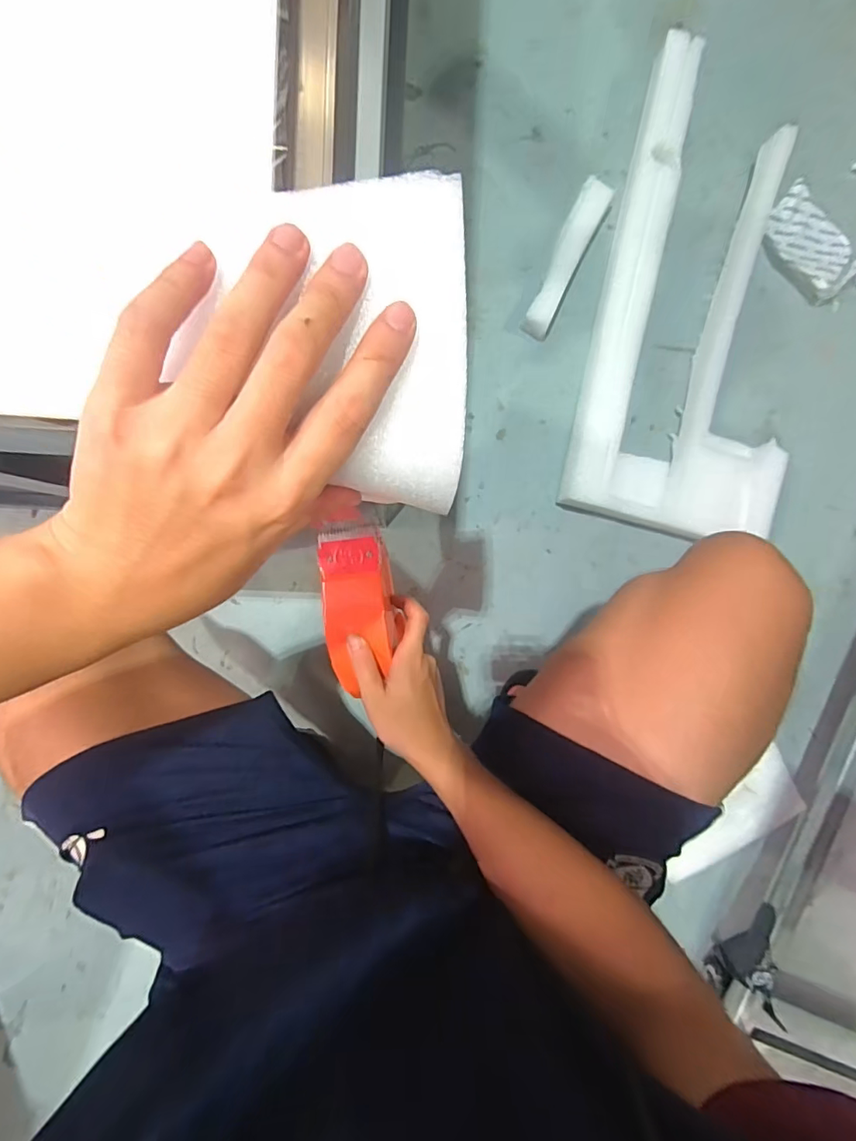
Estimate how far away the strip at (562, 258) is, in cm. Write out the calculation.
Edges: (605, 182), (528, 335)
True size ≈ 25.8 cm
Apparent size = sqrt((605 - 528)^2 + (335 - 182)^2) = 171 px
Focal length ≈ 500 px
Distance from the camera = focal length * true size / apparent size = 500 * 25.8 / 171 = 75.4 cm
